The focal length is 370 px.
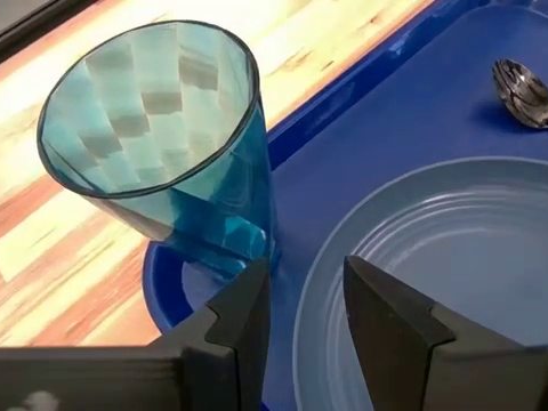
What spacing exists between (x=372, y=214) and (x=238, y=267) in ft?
0.324

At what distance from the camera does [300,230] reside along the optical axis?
288mm

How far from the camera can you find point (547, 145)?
0.291 metres

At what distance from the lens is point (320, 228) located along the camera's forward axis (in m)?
0.286

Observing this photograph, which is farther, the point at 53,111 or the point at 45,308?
the point at 45,308

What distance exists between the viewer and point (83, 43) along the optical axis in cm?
44.1

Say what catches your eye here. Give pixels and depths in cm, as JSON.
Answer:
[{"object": "cup", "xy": [160, 136], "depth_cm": 20.0}]

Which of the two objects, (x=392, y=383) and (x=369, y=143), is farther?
(x=369, y=143)

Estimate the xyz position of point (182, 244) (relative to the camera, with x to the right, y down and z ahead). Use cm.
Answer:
(-4.3, 1.8, 17.2)

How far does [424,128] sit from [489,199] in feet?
0.290

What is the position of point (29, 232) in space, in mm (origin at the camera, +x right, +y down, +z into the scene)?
(-219, 24, 327)

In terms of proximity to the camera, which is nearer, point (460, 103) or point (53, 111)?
point (53, 111)

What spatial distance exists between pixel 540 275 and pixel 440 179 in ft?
0.292

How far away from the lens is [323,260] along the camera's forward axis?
0.770ft

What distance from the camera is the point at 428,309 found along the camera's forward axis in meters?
0.071

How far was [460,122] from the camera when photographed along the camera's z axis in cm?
31.3

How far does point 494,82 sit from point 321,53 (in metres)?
0.163

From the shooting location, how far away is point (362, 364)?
90 mm
